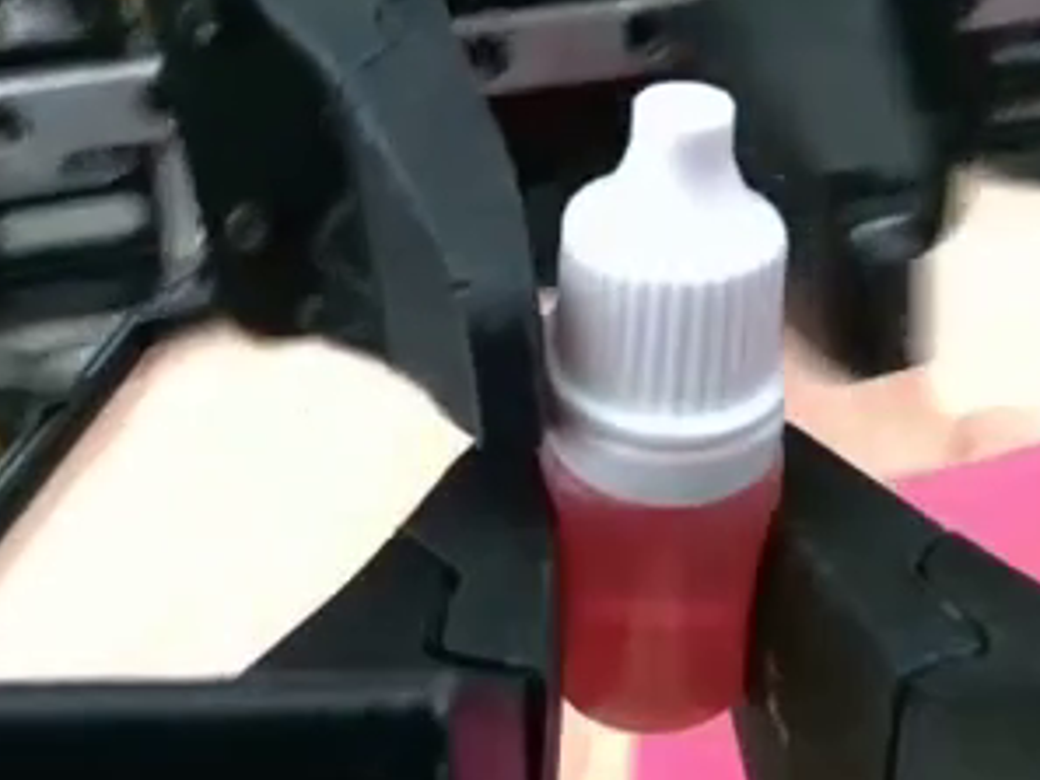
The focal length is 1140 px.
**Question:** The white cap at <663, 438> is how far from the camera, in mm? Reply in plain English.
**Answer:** From where the picture was taken, the white cap at <663, 438> is about 76 millimeters away.

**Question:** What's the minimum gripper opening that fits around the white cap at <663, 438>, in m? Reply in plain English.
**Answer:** In reality, the white cap at <663, 438> is 0.015 meters wide.

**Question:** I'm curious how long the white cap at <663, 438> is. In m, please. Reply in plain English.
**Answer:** The overall length of the white cap at <663, 438> works out to 0.029 meters.

